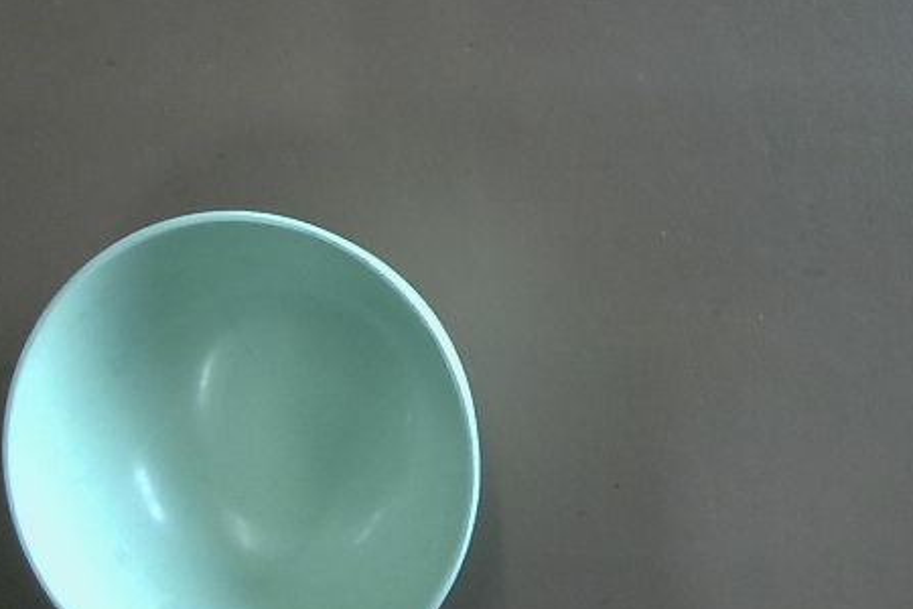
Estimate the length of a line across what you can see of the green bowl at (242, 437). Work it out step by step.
Physical size: about 13.4 cm
Edge pixels: (5, 440), (475, 440)
Apparent size = 475 - 5 = 470 px
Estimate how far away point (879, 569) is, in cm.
29.5
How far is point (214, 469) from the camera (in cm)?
30.0
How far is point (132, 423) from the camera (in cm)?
29.0
